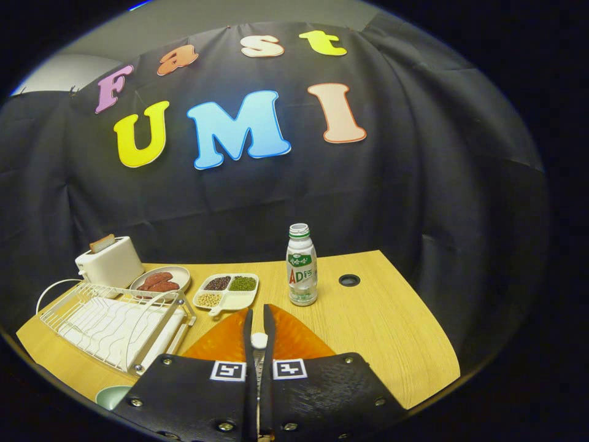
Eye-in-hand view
The distance from the light wooden desk at pixel (x=391, y=331) to the orange plate at pixel (x=292, y=341) is 12 inches.
In camera coordinates, the orange plate at pixel (x=292, y=341) has a depth of 3 inches.
The segment joining the white toaster at pixel (x=109, y=262) and the capped drink bottle at pixel (x=302, y=265) has a length of 21 inches.
Of the surface at (x=205, y=145) and the white toaster at pixel (x=109, y=262), the more distant from the viewpoint is the surface at (x=205, y=145).
The scene depth at the capped drink bottle at pixel (x=302, y=265) is 14 inches.
The z-distance from the camera to the light wooden desk at pixel (x=391, y=331) is 11 inches.
Ranking the surface at (x=404, y=191) and the surface at (x=276, y=284) by depth, the farther comes out as the surface at (x=404, y=191).
